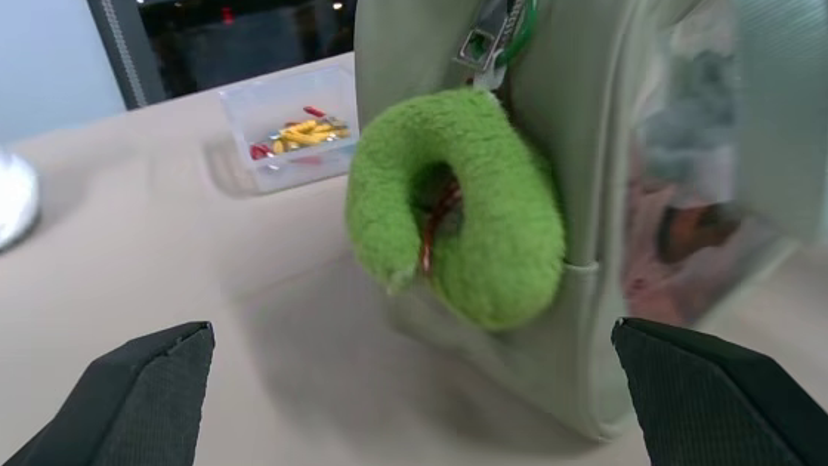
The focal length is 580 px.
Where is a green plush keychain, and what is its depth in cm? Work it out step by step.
Pixel: (491, 264)
Endpoints: (421, 96), (483, 328)
Apparent size = √((483 − 421)² + (328 − 96)²) = 240 px
Physical size ≈ 6.0 cm
Depth = focal length × physical size / apparent size = 580 × 6.0 / 240 = 14.5 cm
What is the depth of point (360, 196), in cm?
15.4
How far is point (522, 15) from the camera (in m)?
0.134
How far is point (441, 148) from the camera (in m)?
0.142
